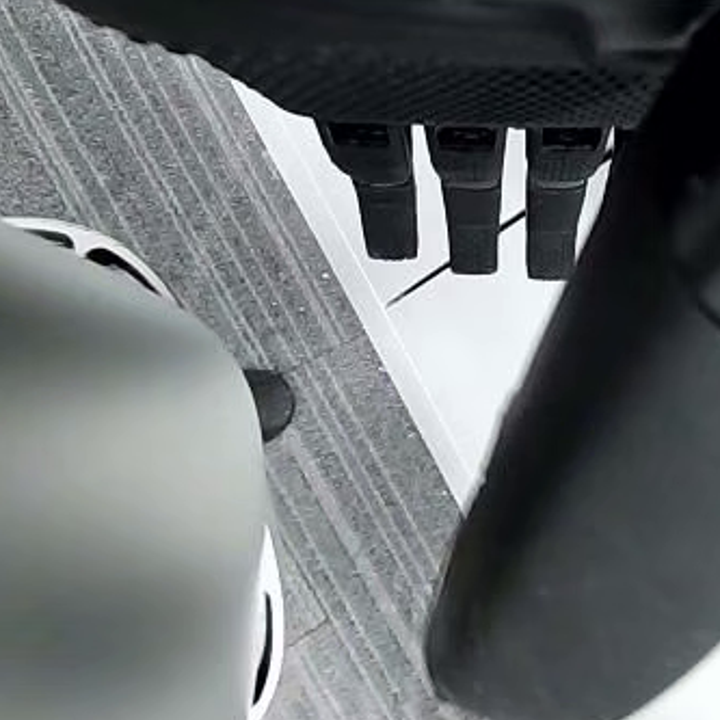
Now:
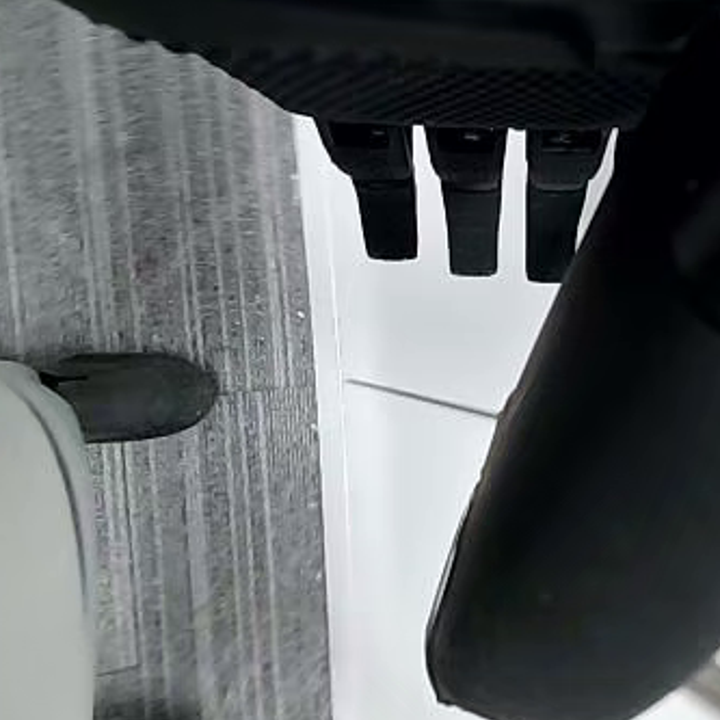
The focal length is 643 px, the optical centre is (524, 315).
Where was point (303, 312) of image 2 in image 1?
[326, 272]
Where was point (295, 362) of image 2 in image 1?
[339, 319]
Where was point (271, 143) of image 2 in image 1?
[230, 132]
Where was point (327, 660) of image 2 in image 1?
hidden
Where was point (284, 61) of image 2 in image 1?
on the gripper
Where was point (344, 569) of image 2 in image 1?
[461, 473]
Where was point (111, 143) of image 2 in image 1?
[94, 188]
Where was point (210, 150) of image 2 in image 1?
[181, 159]
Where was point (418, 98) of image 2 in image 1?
on the gripper
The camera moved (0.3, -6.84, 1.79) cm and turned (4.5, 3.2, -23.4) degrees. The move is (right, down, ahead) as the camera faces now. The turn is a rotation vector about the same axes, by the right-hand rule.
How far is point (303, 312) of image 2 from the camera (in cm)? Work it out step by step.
Match in image 1: (326, 272)
Lens distortion: small
With the camera's turn undone = (326, 272) rotated by (-4.5, -3.2, 23.4) degrees = (312, 238)
Shift in y = 238 - 312 = -74 px
Pixels from centre = 238 - 315 = -77 px
Depth = (focal length * move down - pixels from centre * move ahead) / shift = (643 * (-6.84) - (-77) * 1.79) / (-74) = (-4398.12 - (-137.83)) / (-74) = -4260.29 / (-74) = 57.6 cm
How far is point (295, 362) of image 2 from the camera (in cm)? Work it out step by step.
Match in image 1: (339, 319)
Lens distortion: small
With the camera's turn undone = (339, 319) rotated by (-4.5, -3.2, 23.4) degrees = (304, 286)
Shift in y = 286 - 362 = -76 px
Pixels from centre = 286 - 315 = -29 px
Depth = (focal length * move down - pixels from centre * move ahead) / shift = (643 * (-6.84) - (-29) * 1.79) / (-76) = (-4398.12 - (-51.91)) / (-76) = -4346.21 / (-76) = 57.2 cm
